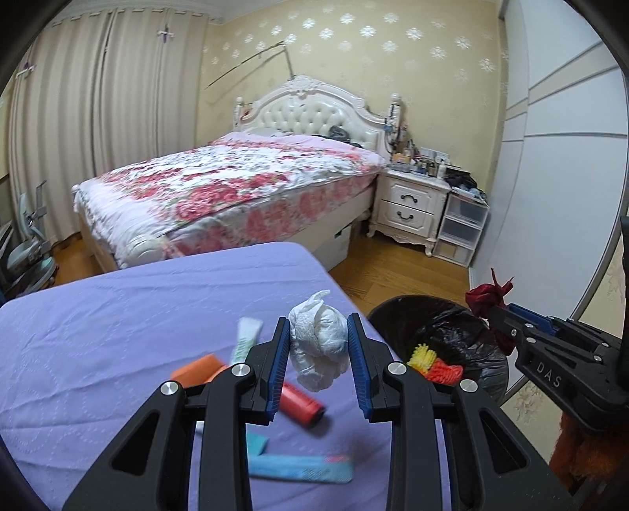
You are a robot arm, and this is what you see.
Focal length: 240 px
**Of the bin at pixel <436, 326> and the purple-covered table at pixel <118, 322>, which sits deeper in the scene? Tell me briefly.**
the bin

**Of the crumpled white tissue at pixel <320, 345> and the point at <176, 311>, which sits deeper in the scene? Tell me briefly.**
the point at <176, 311>

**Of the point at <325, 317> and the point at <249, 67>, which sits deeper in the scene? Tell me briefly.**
the point at <249, 67>

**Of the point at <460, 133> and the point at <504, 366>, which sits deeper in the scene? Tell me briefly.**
the point at <460, 133>

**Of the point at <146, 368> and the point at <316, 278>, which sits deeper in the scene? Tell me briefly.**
the point at <316, 278>

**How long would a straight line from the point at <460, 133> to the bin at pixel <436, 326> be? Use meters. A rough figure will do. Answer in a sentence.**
It comes to 1.86 m.

